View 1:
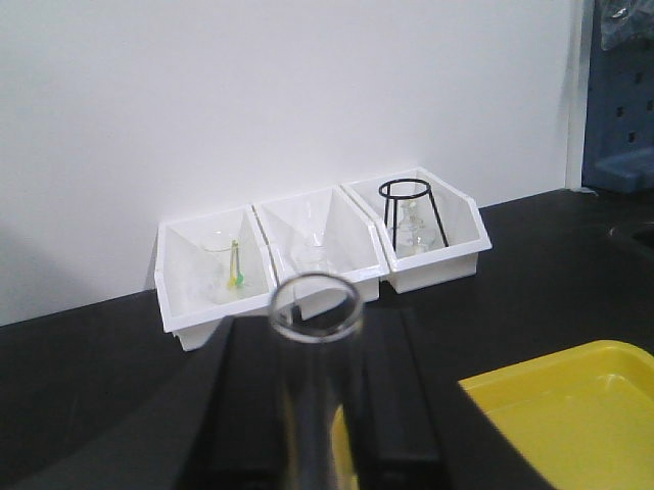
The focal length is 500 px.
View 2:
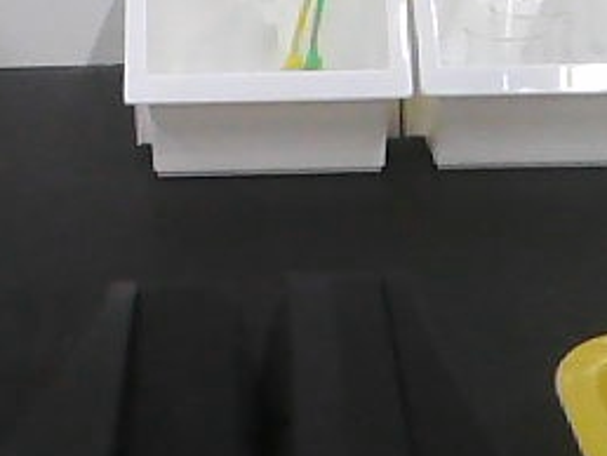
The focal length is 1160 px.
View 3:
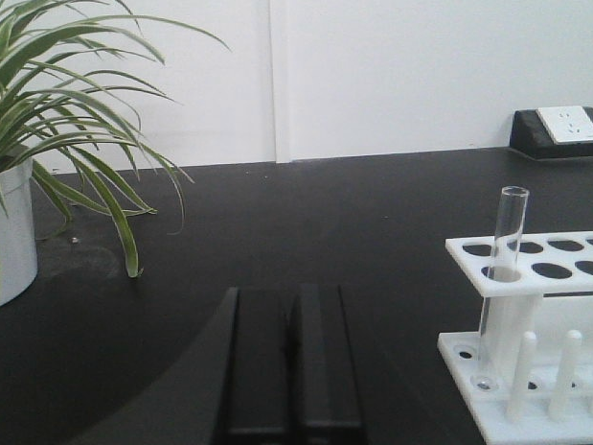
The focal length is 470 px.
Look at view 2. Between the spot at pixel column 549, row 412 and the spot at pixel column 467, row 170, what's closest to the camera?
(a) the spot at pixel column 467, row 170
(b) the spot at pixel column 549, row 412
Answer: (b) the spot at pixel column 549, row 412
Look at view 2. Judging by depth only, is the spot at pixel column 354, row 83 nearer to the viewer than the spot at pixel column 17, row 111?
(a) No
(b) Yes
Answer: (b) Yes
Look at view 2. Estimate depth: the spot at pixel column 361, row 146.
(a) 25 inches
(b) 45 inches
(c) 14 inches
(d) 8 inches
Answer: (a) 25 inches
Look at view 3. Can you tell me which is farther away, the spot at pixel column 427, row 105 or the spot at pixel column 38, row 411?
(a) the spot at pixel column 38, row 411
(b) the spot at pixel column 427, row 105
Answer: (b) the spot at pixel column 427, row 105
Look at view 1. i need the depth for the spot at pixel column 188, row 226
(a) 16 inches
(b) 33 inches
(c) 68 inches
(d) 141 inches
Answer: (b) 33 inches
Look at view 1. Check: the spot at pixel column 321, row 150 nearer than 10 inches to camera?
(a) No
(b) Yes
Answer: (a) No
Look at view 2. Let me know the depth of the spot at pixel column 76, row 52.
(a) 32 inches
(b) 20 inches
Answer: (a) 32 inches
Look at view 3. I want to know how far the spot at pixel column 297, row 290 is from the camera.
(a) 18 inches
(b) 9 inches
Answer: (a) 18 inches
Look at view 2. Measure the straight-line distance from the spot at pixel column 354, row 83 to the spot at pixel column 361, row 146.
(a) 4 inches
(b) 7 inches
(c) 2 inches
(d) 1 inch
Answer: (c) 2 inches
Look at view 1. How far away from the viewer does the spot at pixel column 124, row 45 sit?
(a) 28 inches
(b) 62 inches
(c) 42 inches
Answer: (a) 28 inches
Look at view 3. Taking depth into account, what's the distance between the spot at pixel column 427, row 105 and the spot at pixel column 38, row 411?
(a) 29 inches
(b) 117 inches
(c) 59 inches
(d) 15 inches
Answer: (a) 29 inches
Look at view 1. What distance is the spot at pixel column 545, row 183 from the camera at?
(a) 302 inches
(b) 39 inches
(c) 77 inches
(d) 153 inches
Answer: (b) 39 inches
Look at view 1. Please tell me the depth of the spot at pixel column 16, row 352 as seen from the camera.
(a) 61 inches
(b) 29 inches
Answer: (b) 29 inches
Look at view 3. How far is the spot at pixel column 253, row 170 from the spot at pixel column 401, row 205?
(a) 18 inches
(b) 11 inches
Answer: (b) 11 inches
